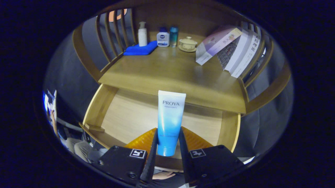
[INFO] estimated depth of the surface at (221, 72) (cm): 25
[INFO] farther object (the countertop located at (168, 72) | the tube located at (169, 122)): countertop
[INFO] farther from lens, the open drawer located at (125, 115) or the surface at (107, 82): open drawer located at (125, 115)
[INFO] closest between the surface at (196, 124) and the surface at (166, 46): surface at (196, 124)
[INFO] the surface at (184, 67) distance from viewpoint (cm): 26
